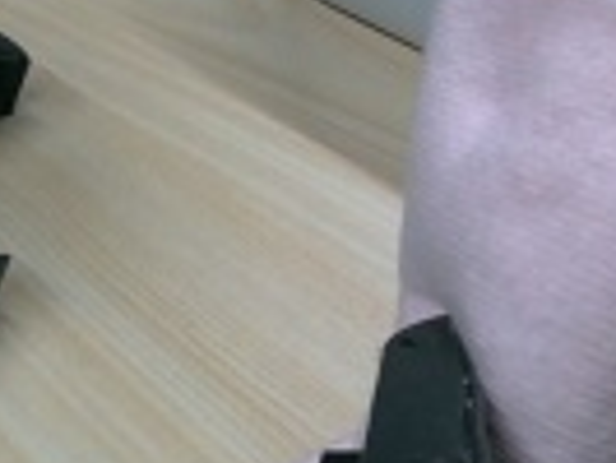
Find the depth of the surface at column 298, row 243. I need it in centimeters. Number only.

25.5

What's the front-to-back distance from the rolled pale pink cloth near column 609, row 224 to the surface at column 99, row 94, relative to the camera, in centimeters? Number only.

23.7

